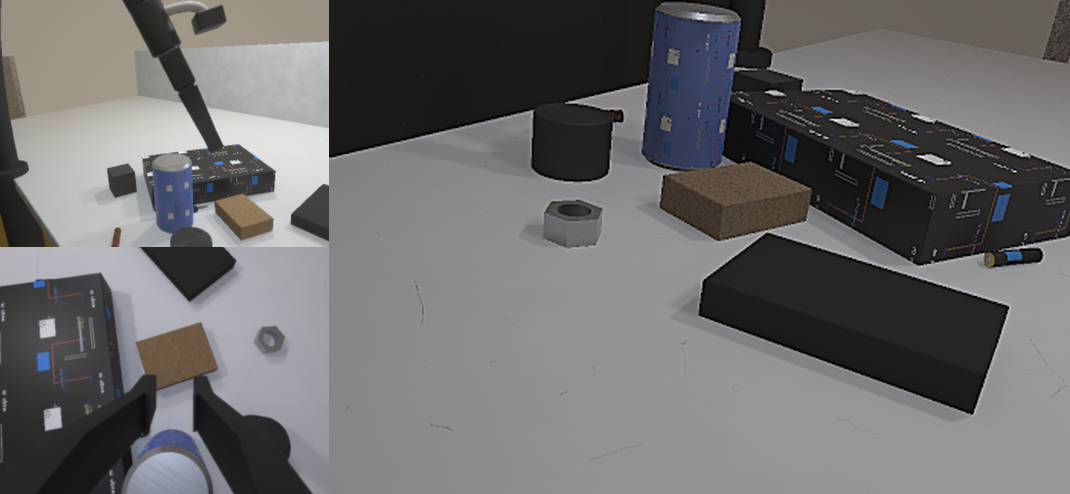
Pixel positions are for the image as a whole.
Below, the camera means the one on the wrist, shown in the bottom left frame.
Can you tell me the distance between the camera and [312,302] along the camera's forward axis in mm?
324

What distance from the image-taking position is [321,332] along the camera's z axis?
1.046ft

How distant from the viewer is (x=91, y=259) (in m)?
0.347

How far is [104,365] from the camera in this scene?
0.916ft

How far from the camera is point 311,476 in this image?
0.986 ft

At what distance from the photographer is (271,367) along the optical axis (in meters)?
0.317

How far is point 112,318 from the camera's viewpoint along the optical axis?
31.7 cm

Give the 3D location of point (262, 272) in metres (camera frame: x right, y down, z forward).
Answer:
(0.141, -0.140, 0.333)

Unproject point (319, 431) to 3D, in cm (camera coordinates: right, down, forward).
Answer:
(19.4, 7.6, 30.5)

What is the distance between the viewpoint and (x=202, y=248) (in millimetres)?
318
